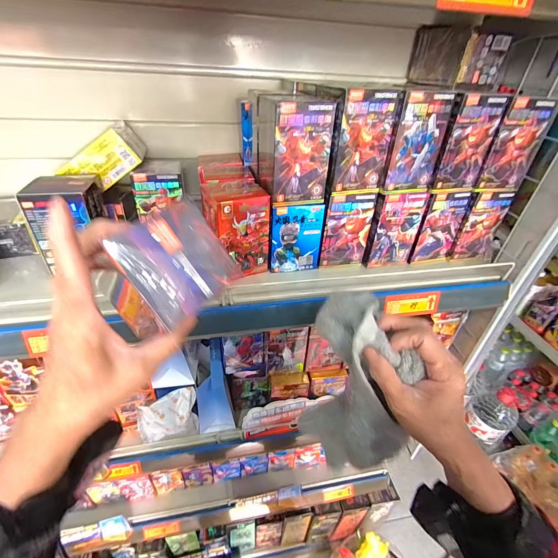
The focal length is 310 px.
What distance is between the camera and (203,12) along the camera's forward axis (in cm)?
58.6

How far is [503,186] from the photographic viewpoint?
0.461 m

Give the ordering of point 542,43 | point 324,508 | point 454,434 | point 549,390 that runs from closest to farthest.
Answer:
point 454,434, point 542,43, point 324,508, point 549,390

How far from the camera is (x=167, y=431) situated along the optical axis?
1.847 ft

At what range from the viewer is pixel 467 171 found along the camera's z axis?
0.436m

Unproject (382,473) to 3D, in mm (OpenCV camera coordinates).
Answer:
(301, 570, 917)

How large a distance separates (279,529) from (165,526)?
1.100 feet

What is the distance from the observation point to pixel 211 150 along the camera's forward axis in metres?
0.558

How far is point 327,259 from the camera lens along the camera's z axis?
1.560ft

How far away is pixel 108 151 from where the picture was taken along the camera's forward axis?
0.436 m

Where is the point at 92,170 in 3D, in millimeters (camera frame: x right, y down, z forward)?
(-273, -159, 444)

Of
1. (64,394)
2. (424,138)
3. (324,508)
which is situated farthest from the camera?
(324,508)

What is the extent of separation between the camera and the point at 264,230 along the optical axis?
42.7 cm

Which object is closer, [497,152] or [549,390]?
[497,152]

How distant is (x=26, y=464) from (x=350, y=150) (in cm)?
41.2

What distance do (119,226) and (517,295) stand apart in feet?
1.863

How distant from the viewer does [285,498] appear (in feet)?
2.788

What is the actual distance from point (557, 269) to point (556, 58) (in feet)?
0.944

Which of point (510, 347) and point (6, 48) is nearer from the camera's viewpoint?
point (6, 48)

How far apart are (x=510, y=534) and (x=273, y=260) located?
36.8cm

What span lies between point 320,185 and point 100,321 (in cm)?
31.3

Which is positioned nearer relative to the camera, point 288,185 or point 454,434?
point 454,434

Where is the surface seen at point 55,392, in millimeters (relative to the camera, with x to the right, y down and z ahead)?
(-135, 68, 184)
